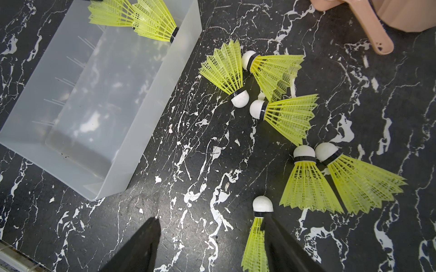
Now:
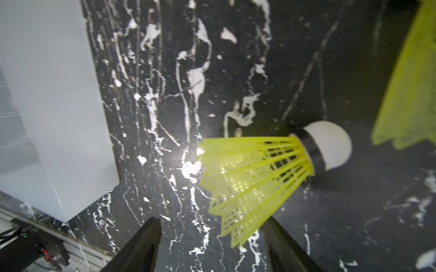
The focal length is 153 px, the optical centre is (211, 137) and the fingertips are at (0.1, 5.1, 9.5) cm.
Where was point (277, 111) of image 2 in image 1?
[247, 181]
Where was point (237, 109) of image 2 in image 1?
[230, 173]
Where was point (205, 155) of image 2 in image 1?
[204, 191]
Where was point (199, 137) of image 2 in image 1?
[205, 179]
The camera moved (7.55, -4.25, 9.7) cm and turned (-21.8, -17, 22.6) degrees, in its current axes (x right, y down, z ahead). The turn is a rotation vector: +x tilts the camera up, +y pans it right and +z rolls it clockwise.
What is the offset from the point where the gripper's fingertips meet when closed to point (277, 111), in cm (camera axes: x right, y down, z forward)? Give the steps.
In image 1: (247, 181)
Lens distortion: small, but non-square pixels can throw off triangulation
Depth by eye ≈ 10.4 cm
Right of the camera = (x − centre x) × depth ÷ focal length = (277 − 211) × 10.4 ÷ 153 = 4.5 cm
Down from the camera = (y − centre y) × depth ÷ focal length = (111 − 137) × 10.4 ÷ 153 = -1.8 cm
Offset = (right, down, depth) − fingertips = (4.5, -1.8, 10.4) − (0.1, 5.1, 9.5) = (4.4, -6.9, 0.9) cm
Would the fingertips close on that exact spot? no
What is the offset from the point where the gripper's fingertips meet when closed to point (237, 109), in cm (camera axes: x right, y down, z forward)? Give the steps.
In image 1: (230, 173)
Lens distortion: small
Without the rotation = (230, 173) rotated by (21.8, 17, -22.6) degrees = (280, 95)
Disparity in x = 280 − 237 = 43 px
Pixels from centre = 280 − 211 = 69 px
Depth = (focal length × move right − pixels from centre × move ahead) ÷ disparity = (153 × 7.55 − 69 × 9.7) ÷ 43 = (1155.15 − 669.3) ÷ 43 = 485.85 ÷ 43 = 11.3 cm
Right of the camera = (x − centre x) × depth ÷ focal length = (237 − 211) × 11.3 ÷ 153 = 1.9 cm
Down from the camera = (y − centre y) × depth ÷ focal length = (109 − 137) × 11.3 ÷ 153 = -2.1 cm
Offset = (right, down, depth) − fingertips = (1.9, -2.1, 11.3) − (0.1, 5.1, 9.5) = (1.8, -7.2, 1.8) cm
Would the fingertips close on that exact spot? no
